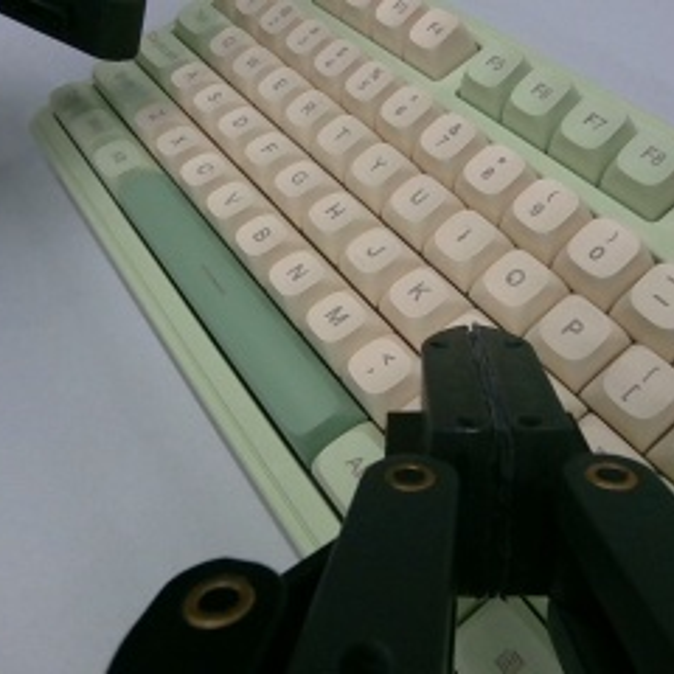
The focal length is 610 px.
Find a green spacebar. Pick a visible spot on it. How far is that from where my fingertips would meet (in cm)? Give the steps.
Where the fingertips would meet: pixel (465, 383), depth ≈ 11.2 cm
Green spacebar: pixel (313, 411), depth ≈ 14.1 cm
Forward = object depth - fingertip depth = 14.1 - 11.2 = 2.9 cm
Right of the fingertips ≈ -3.3 cm
Down from the fingertips ≈ 0.9 cm
Total distance = √(forward² + right² + down²) = √(2.9² + (-3.3)² + 0.9²) = 4.5 cm
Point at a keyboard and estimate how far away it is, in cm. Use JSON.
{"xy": [358, 183], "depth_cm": 17.7}
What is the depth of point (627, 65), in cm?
21.4
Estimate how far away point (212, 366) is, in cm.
15.3
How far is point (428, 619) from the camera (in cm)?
4.9
